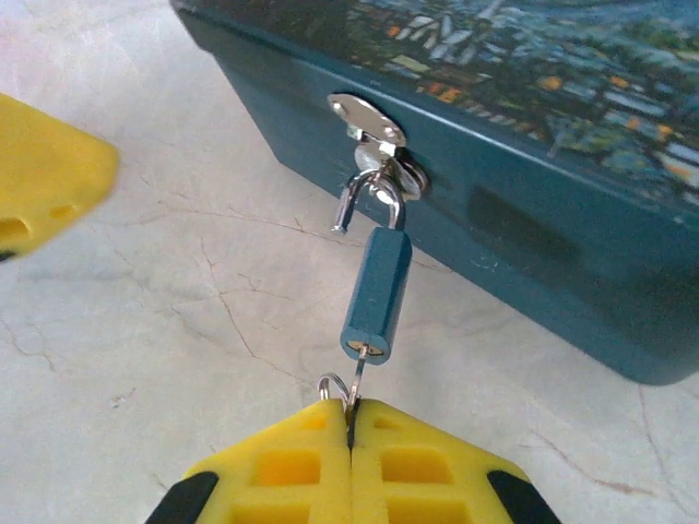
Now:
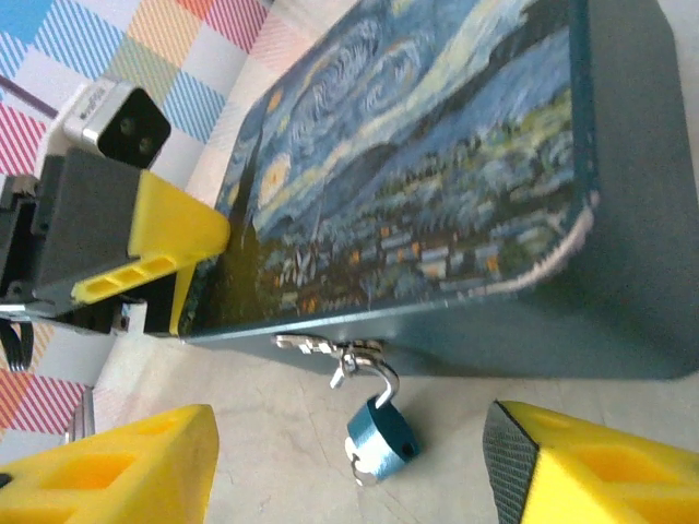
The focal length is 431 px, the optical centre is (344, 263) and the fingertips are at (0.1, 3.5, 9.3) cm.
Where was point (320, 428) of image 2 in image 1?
[238, 310]
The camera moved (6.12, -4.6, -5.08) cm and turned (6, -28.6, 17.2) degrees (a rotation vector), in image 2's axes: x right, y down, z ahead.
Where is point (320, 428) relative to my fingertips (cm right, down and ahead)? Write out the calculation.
Same point in image 1: (238, 310)
Lens distortion: small
Without the rotation = (238, 310) rotated by (-6, 28.6, -17.2) degrees = (481, 355)
Shift in x = 481 - 320 = 161 px
Pixels from centre = 481 - 344 = 137 px
Depth = (focal length × move right - pixels from centre × move ahead) / shift = (431 × 6.12 - 137 × (-5.08)) / 161 = (2637.72 - (-695.96)) / 161 = 3333.68 / 161 = 20.7 cm
Right of the camera = (x - centre x) × depth / focal length = (320 - 344) × 20.7 / 431 = -1.2 cm
Down from the camera = (y - centre y) × depth / focal length = (428 - 263) × 20.7 / 431 = 7.9 cm
Offset = (right, down, depth) - fingertips = (-1.2, 7.9, 20.7) - (0.1, 3.5, 9.3) = (-1.3, 4.4, 11.4) cm
Between the fingers? no
